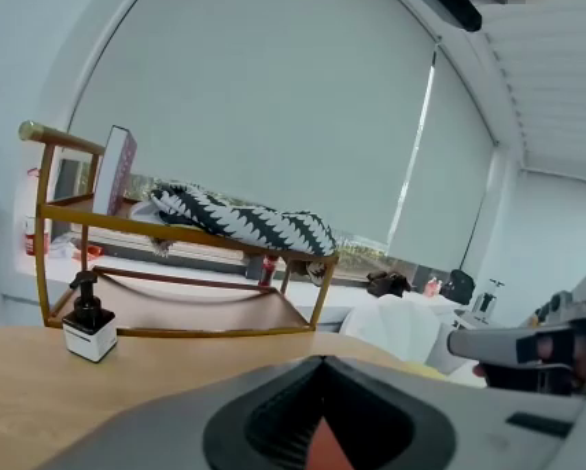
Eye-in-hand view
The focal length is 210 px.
the surface at (207, 235) camera range (mm): 374
camera-to-wooden rack at (183, 305) distance (mm): 559
the surface at (468, 110) depth estimate (mm): 1496
distance camera to the black-and-white zigzag cushion at (240, 220) (mm): 373
estimated depth of the surface at (202, 293) (mm): 664
